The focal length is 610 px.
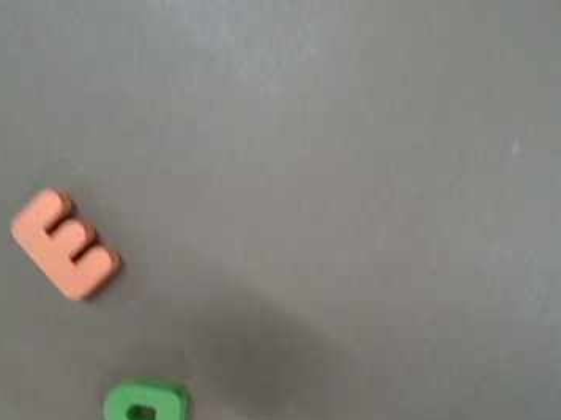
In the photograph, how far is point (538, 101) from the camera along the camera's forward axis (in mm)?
177

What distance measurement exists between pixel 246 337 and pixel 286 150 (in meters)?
0.059

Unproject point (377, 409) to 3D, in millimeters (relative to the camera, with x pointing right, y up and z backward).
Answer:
(30, -62, -186)

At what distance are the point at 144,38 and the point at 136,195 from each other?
0.154 ft

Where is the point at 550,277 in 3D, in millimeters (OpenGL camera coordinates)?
(78, -20, -179)

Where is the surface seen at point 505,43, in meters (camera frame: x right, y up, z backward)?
(0.062, 0.045, -0.177)

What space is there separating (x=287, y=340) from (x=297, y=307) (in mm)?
11

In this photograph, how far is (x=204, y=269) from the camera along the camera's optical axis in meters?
0.189

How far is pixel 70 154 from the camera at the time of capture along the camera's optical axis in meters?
0.191

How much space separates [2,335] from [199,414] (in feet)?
0.235

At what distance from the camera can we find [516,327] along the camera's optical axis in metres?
0.181

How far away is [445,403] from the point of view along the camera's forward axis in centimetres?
18.4

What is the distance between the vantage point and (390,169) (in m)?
0.182

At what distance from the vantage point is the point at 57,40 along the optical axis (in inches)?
7.48

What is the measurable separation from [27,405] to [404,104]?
0.512ft

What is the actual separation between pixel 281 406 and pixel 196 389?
0.092 feet

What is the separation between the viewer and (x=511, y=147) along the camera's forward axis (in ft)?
0.585

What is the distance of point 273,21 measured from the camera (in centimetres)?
18.3
